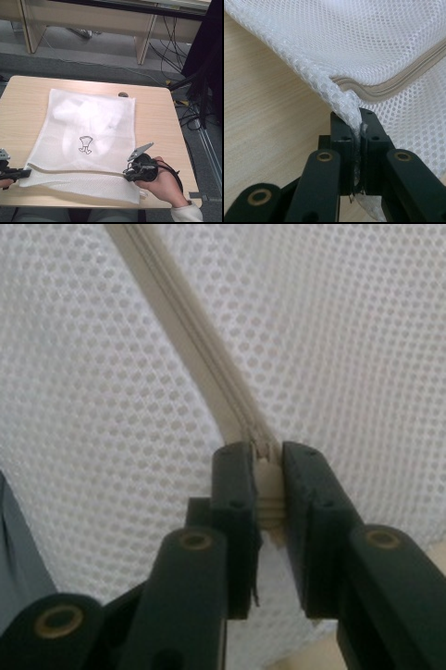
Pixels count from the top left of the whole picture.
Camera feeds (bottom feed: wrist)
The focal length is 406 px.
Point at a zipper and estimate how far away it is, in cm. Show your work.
Pixel: (177, 308)
Endpoints: (195, 383), (233, 363)
Size in pixels = √((233 − 195)² + (383 − 363)²) = 43 px
Real size ≈ 1.1 cm
Depth = focal length × real size ÷ size in pixels = 406 × 1.1 ÷ 43 = 10.4 cm
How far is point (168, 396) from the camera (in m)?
0.095
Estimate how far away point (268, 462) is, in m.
0.096
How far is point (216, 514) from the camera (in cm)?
7.4
